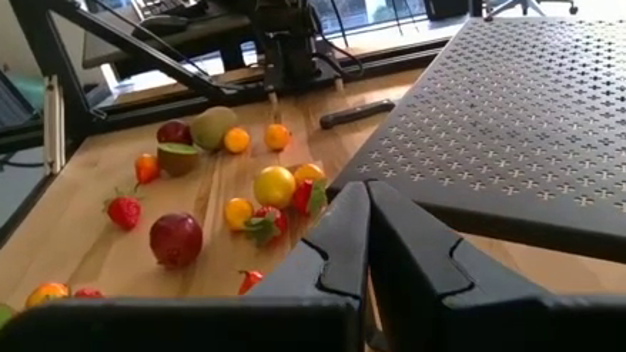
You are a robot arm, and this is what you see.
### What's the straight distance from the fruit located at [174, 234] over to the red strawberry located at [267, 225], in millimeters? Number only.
81

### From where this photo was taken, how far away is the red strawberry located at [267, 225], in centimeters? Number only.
42.1

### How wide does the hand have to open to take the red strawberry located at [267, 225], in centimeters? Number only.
3.5

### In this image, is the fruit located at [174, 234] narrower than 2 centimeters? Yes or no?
no

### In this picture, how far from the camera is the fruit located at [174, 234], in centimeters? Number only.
40.7

